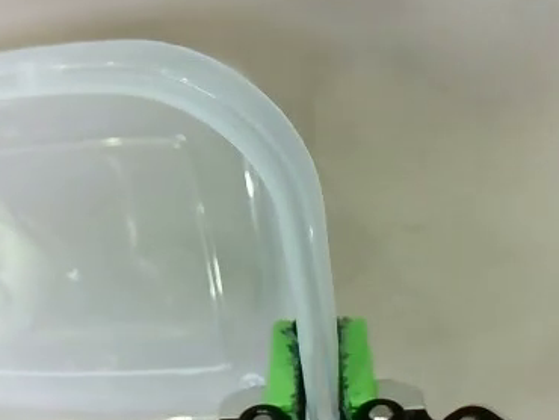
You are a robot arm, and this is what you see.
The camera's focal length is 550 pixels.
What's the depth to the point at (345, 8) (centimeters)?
Around 17.4 cm.
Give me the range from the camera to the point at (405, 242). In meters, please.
Close to 0.211 m.
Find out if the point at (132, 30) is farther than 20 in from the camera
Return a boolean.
false
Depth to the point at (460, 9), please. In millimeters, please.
That's 171 mm.
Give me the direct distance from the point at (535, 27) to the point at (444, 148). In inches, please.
Just about 2.2 in.
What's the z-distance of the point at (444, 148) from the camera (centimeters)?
Roughly 19.3 cm.
